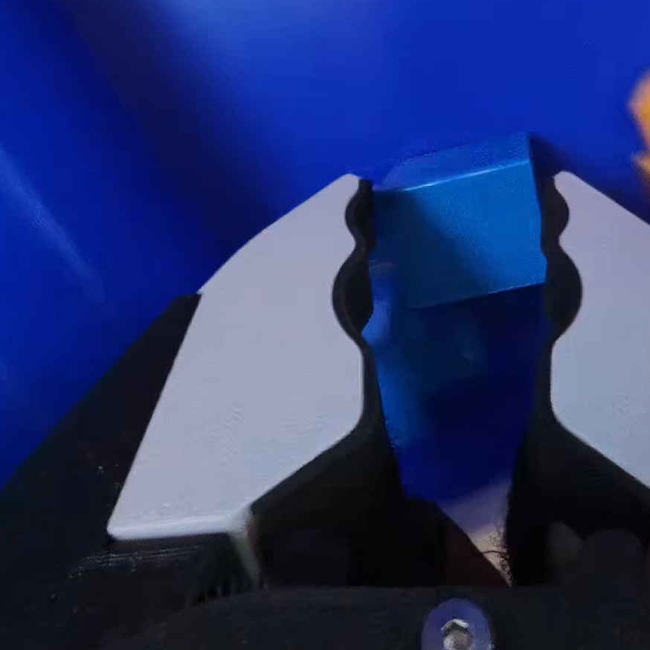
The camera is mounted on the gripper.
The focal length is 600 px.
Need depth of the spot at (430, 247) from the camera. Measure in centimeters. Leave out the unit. 13.5
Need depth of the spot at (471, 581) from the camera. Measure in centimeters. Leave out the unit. 13.3
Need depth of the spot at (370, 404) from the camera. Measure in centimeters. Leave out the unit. 7.8
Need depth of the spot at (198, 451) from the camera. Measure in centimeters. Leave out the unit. 7.8
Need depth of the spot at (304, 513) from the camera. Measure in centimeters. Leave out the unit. 7.4
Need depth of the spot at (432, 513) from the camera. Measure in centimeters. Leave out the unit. 15.1
